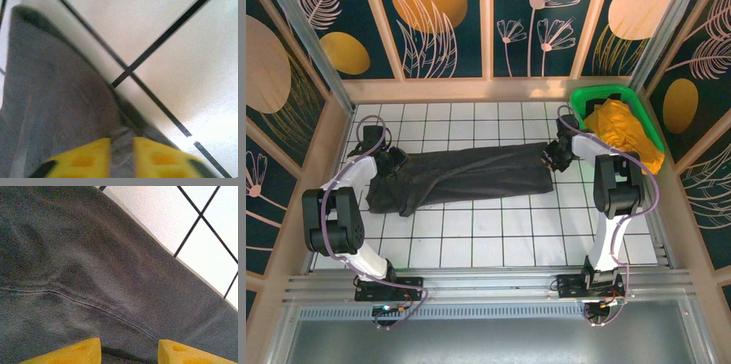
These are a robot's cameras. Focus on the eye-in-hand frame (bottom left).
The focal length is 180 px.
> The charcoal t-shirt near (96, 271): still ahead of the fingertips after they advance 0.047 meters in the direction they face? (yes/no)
Yes.
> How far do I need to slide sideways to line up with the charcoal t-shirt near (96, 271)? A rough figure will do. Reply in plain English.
Measured left/right from the fingertips, the charcoal t-shirt near (96, 271) sits 0.03 meters to the left.
